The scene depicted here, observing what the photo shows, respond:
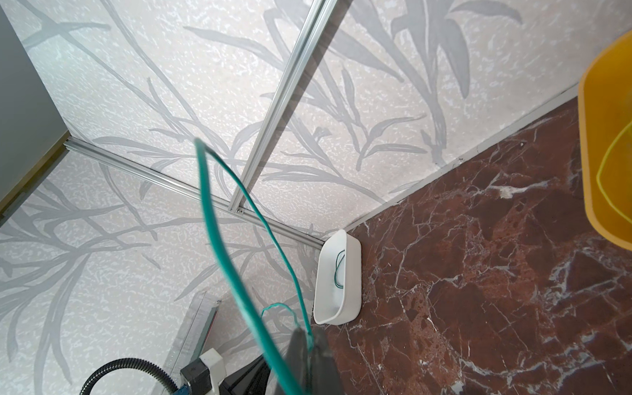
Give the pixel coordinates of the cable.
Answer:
(226, 261)

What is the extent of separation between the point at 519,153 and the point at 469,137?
110 mm

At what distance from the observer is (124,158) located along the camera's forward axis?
0.810 metres

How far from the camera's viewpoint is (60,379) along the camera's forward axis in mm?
577

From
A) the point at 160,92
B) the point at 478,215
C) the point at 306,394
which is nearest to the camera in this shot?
the point at 306,394

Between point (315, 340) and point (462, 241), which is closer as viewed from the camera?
point (315, 340)

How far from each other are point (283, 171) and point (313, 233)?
0.367 m

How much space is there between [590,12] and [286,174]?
622 mm

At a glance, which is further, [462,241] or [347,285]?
[347,285]

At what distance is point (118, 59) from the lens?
512 millimetres

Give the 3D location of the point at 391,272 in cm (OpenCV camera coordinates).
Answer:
(17.7, 16.7, 58.6)

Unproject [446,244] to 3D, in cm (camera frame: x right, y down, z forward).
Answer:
(25.0, 8.4, 47.9)

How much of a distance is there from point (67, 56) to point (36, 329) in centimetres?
63.7

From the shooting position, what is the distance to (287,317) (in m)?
0.889

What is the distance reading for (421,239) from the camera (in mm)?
539

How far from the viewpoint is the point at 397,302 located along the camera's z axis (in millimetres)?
535

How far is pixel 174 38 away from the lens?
1.502 ft

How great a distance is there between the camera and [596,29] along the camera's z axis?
35.2 cm
